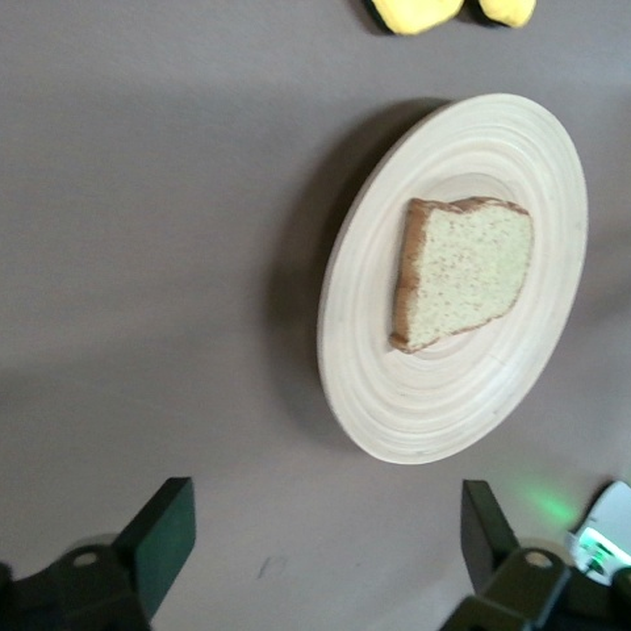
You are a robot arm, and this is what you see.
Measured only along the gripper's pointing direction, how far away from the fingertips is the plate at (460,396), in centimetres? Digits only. 30.1
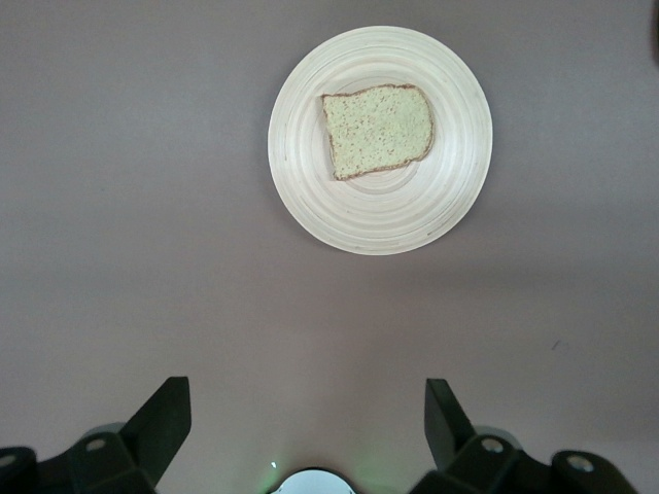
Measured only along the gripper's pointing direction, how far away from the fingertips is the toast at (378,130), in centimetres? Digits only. 39.8
